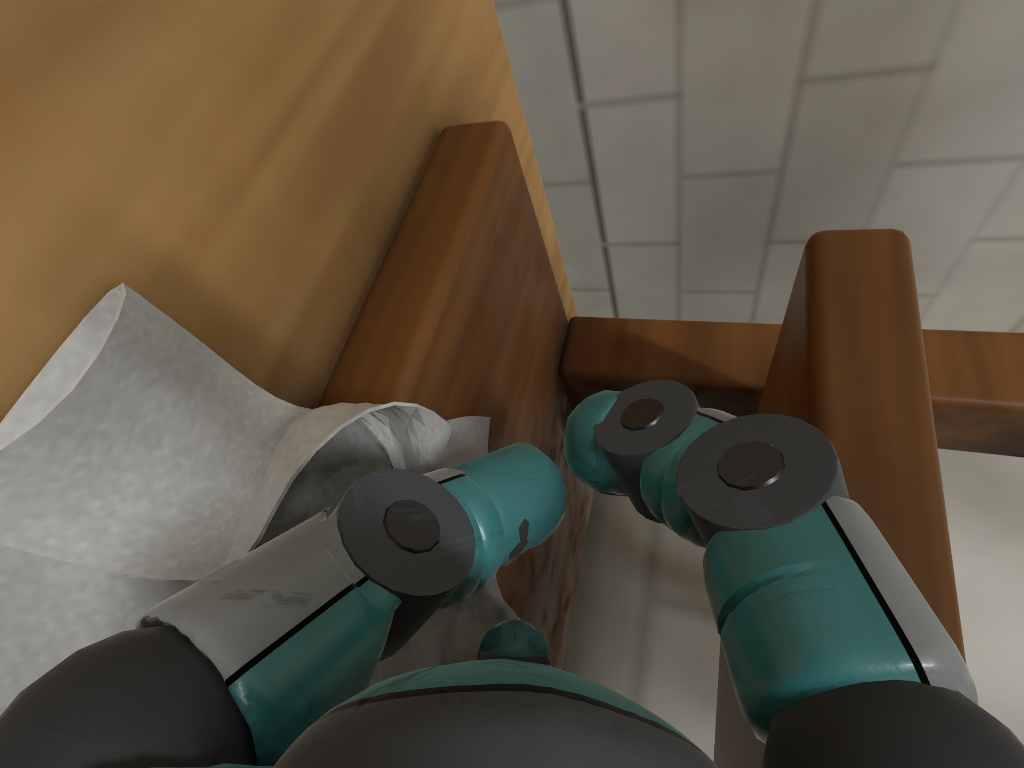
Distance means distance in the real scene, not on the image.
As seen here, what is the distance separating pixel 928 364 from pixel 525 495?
22.5 cm

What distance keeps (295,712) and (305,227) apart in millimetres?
122

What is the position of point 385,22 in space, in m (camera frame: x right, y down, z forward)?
(-0.041, -0.118, 0.167)

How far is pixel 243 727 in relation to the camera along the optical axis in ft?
0.173

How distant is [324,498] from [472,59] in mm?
200

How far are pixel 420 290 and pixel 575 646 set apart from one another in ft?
1.502

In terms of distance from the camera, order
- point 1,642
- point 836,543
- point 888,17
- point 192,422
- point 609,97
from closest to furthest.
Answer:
point 836,543, point 1,642, point 192,422, point 888,17, point 609,97

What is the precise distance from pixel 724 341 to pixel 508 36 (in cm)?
27.1

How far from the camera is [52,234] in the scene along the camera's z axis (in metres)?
0.088

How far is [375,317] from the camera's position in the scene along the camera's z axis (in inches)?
6.23

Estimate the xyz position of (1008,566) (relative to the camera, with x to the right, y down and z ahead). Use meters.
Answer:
(0.430, 0.158, 0.444)

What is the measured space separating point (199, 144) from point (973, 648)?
611mm

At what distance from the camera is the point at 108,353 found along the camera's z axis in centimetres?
9.0

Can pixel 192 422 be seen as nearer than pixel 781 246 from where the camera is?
Yes

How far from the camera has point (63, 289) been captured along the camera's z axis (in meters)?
0.090

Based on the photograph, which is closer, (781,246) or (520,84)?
(520,84)

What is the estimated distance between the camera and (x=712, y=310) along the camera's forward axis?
569 mm

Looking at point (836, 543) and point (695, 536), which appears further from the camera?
point (695, 536)

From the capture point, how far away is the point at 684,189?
0.439m

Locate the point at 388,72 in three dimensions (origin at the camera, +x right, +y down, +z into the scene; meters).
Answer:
(-0.041, -0.104, 0.170)

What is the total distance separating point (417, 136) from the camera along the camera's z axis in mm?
190

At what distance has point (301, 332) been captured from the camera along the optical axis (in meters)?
0.144

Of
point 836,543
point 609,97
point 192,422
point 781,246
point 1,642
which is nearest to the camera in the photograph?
point 836,543
